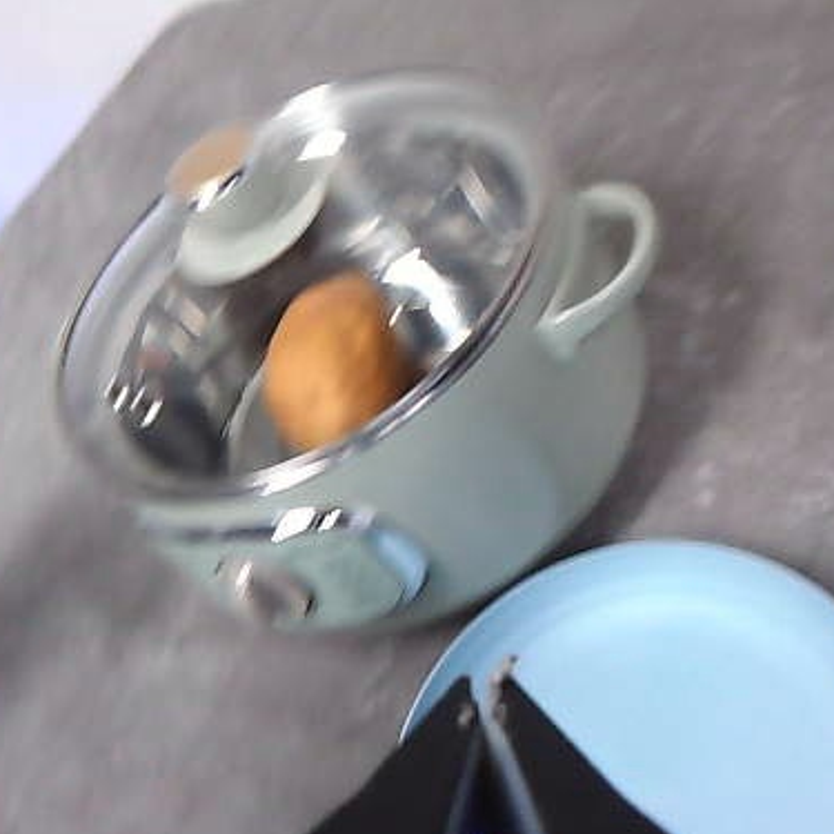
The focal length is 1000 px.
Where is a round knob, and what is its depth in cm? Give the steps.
Pixel: (272, 594)
Opposite edges: (220, 569), (308, 613)
Size in pixels = √((308 − 220)² + (613 − 569)²) = 98 px
True size ≈ 3.9 cm
Distance from the camera = focal length × true size / size in pixels = 1000 × 3.9 / 98 = 39.8 cm
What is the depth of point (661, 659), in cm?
40.5
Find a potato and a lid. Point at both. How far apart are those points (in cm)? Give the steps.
Potato: at (336, 365), depth ≈ 43.7 cm
Lid: at (405, 179), depth ≈ 48.0 cm
Difference in the image plane ≈ 9.9 cm
Depth difference = 48.0 − 43.7 = 4.3 cm
Total distance = √(difference in the image plane² + depth difference²) = √(9.9² + 4.3²) = 10.8 cm
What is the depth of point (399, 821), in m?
0.091
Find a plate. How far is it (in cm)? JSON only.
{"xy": [726, 695], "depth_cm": 38.7}
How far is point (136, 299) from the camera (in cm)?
48.4
